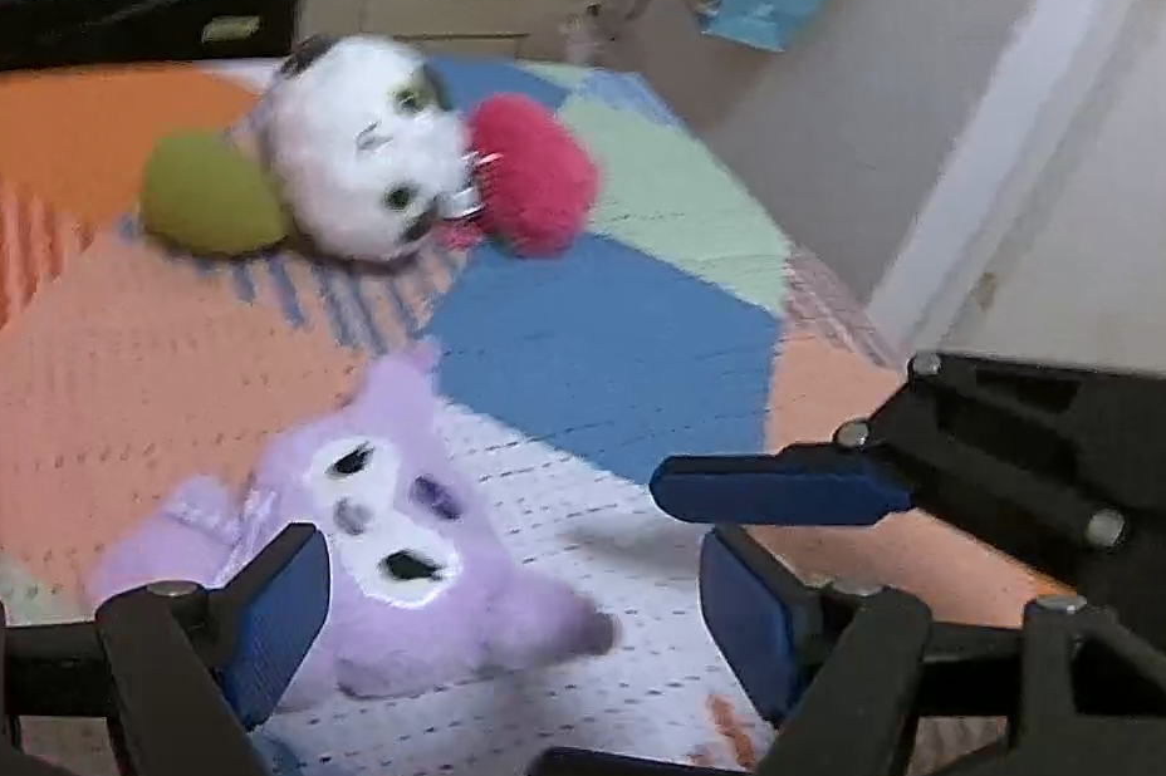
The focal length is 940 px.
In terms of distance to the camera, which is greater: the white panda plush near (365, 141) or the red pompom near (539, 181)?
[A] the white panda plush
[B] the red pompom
B
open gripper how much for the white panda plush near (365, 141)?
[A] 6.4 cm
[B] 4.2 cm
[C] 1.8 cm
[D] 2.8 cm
A
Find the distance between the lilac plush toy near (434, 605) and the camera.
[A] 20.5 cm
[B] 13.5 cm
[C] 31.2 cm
A
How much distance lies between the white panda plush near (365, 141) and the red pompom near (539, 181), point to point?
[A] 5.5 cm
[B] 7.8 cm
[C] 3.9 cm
B
